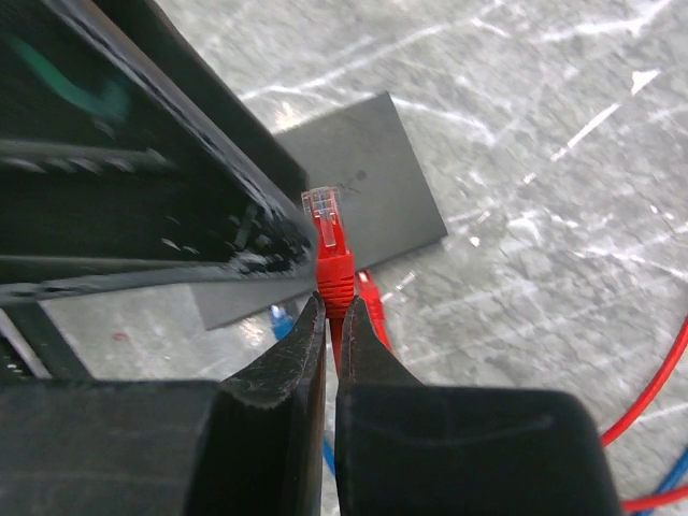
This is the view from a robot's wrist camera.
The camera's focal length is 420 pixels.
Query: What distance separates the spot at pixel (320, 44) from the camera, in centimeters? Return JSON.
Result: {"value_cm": 29.6}
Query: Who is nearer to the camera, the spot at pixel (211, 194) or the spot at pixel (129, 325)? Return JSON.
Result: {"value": "spot at pixel (211, 194)"}
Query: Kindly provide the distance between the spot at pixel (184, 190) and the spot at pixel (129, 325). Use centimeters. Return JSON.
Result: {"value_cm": 23.9}
